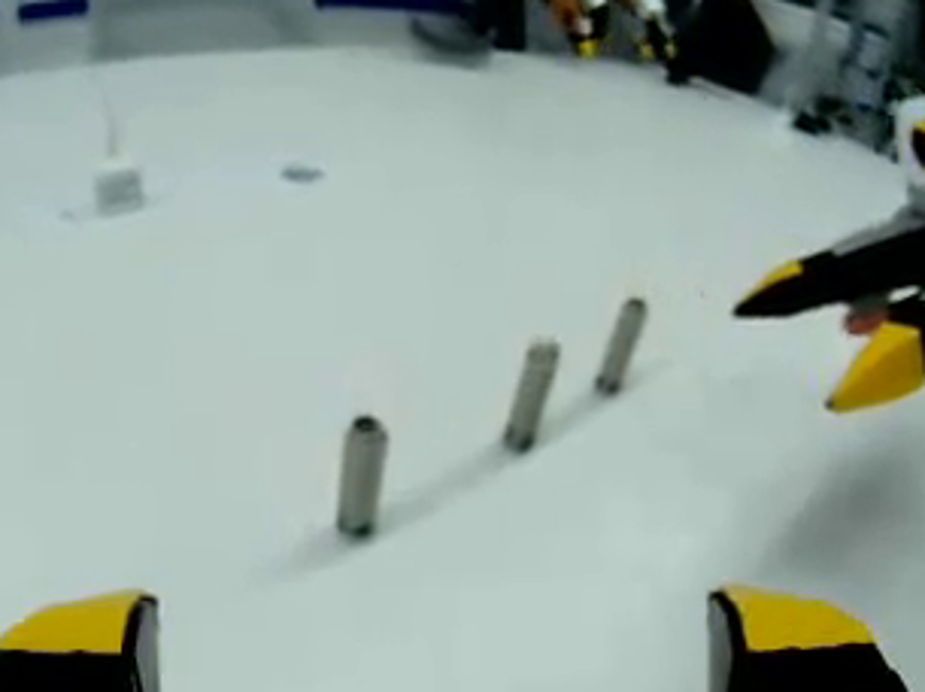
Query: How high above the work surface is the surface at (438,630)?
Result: 0 mm
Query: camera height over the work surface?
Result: 211 mm
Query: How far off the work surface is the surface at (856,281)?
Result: 109 mm
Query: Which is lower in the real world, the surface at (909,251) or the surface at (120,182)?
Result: the surface at (120,182)
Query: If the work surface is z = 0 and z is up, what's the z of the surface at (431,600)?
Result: 0 mm
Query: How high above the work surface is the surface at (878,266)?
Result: 120 mm
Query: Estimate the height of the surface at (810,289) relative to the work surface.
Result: 98 mm
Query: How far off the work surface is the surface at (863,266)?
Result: 117 mm
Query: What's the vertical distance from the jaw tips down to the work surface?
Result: 102 mm
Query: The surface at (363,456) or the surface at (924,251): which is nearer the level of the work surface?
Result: the surface at (363,456)
